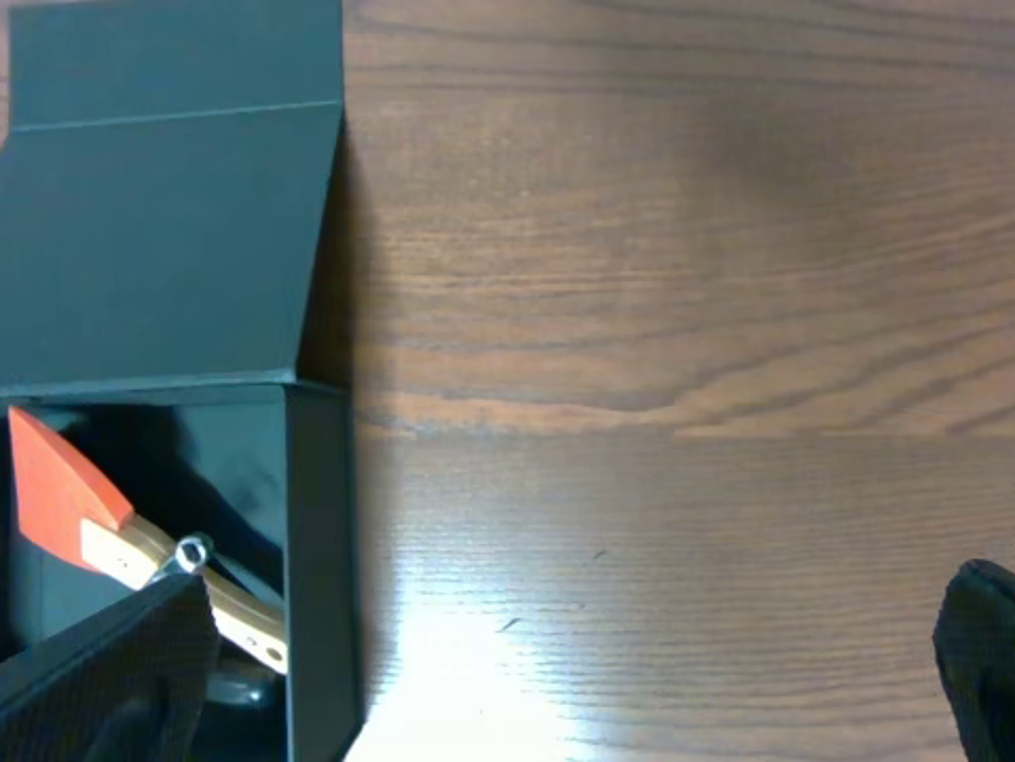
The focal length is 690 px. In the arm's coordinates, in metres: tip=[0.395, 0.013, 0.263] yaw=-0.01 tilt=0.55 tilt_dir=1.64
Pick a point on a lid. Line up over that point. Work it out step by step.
Lid: at (119, 282)
Spot straight below the gripper: (559, 504)
Offset right in the picture: about -0.212 m
Offset up in the picture: about 0.108 m
Picture right, in the arm's axes = (cos(yaw), sin(yaw)) = (cos(-0.01), sin(-0.01)) = (1.000, -0.010)
Picture up, in the arm's axes = (-sin(yaw), cos(yaw)) = (0.010, 1.000)
Move = offset right * picture right + offset up * picture up = -0.212 * (1.000, -0.010) + 0.108 * (0.010, 1.000) = (-0.211, 0.110) m
Goal = tip + move = (0.395, 0.013) + (-0.211, 0.110) = (0.184, 0.123) m
Length of the move = sqrt((-0.211)^2 + 0.110^2) = 0.238 m
Lined up before the move (within 0.02 m)? 0.238 >= 0.02, so no
